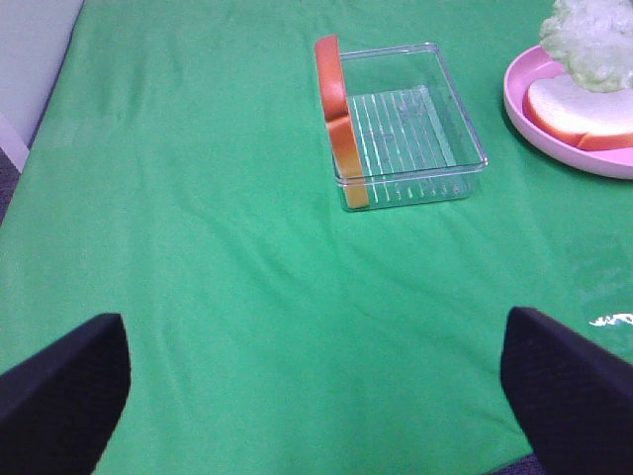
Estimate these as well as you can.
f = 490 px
The lateral move that lines the hand up with the lettuce is 23 cm right.
The along-axis distance from the fingertips to the lettuce works out to 33 cm.
